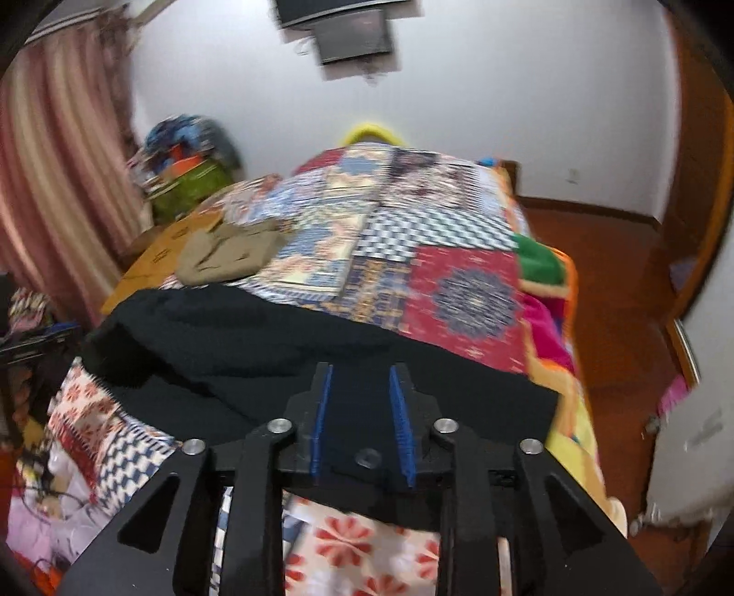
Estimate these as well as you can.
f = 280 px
depth offset the spot at (248, 261) relative to the spot at (162, 411) (mm)	275
nearer item, the spot at (257, 200) vs the spot at (387, 380)	spot at (387, 380)
depth offset the spot at (413, 199) relative to the spot at (481, 266) (mm)	158
real distance the spot at (439, 71) to the spot at (413, 199) (mm)	1169
depth of the spot at (439, 71) (mm)	1062
Euclidean the spot at (162, 411)–the spot at (481, 266) (mm)	449
